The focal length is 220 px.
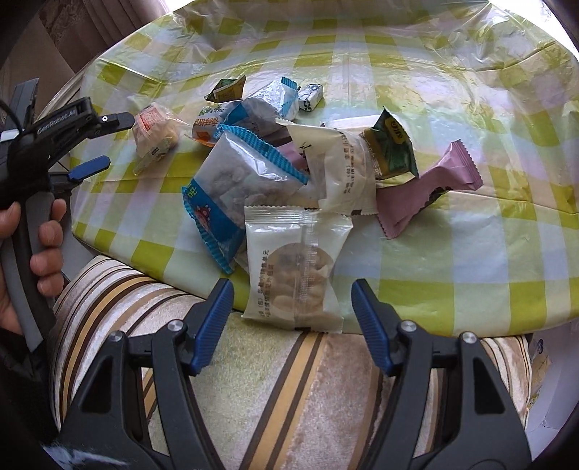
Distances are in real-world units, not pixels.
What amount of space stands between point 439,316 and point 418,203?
0.077m

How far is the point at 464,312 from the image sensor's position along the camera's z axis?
0.108 m

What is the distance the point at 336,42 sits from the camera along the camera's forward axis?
0.293 metres

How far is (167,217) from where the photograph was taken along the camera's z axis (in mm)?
196

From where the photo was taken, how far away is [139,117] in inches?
8.42

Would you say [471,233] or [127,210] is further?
[127,210]

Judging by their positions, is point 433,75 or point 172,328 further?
point 433,75

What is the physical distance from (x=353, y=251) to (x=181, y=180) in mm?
185

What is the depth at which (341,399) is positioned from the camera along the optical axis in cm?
7.5

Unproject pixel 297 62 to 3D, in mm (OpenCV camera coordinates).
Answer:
(6, -249, 274)

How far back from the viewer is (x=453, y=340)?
2.48 inches

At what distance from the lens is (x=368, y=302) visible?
0.094 metres

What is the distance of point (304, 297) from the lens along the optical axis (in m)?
0.114

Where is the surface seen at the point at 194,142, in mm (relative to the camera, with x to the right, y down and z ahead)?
(-118, -99, 235)

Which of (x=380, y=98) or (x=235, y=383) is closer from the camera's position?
(x=235, y=383)

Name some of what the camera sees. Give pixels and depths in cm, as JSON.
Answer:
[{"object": "white cookie packet", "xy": [295, 267], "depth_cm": 11.7}, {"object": "blue-edged packet", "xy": [238, 188], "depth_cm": 13.6}, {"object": "pink packet", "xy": [426, 188], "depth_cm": 12.3}, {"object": "striped cushion", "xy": [289, 379], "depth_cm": 8.7}]

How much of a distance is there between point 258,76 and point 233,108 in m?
0.152

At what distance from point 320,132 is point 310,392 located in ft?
0.428
